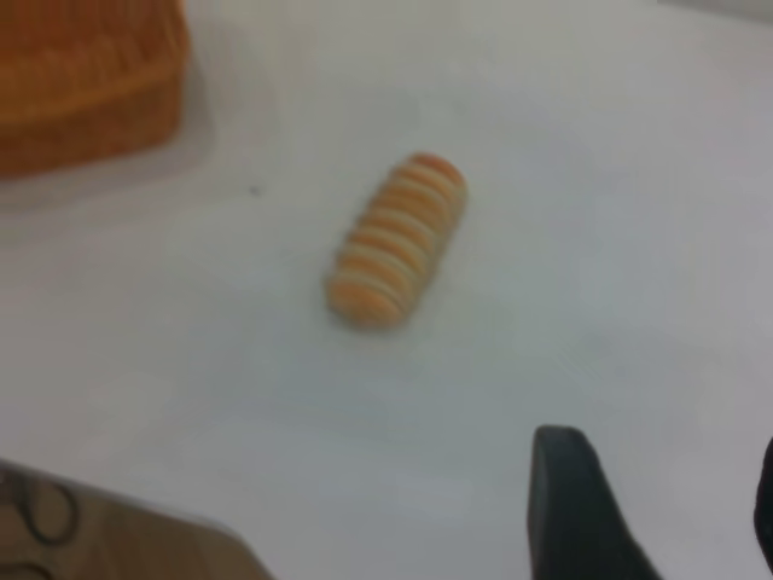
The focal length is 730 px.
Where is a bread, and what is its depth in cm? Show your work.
Position in the image: (396, 241)
Edges: (358, 218), (438, 265)
Size in pixels = √((438 - 358)² + (265 - 218)²) = 93 px
Real size ≈ 6.4 cm
Depth = focal length × real size / size in pixels = 730 × 6.4 / 93 = 50.2 cm
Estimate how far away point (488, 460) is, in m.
0.454
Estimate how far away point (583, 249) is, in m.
0.543
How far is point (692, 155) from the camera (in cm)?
59.6
